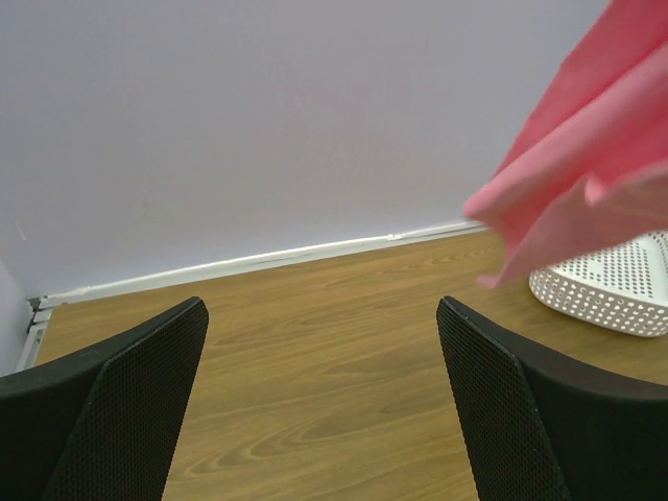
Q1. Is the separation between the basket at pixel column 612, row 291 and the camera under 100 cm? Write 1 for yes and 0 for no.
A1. 1

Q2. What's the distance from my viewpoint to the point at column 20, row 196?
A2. About 55.4 cm

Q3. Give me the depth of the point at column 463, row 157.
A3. About 73.6 cm

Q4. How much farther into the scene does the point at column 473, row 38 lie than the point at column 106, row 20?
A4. About 13.9 cm

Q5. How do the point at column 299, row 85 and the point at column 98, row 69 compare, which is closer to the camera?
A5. The point at column 98, row 69

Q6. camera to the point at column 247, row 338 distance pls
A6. About 56.7 cm

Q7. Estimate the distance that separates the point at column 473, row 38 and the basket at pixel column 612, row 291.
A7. About 41.3 cm

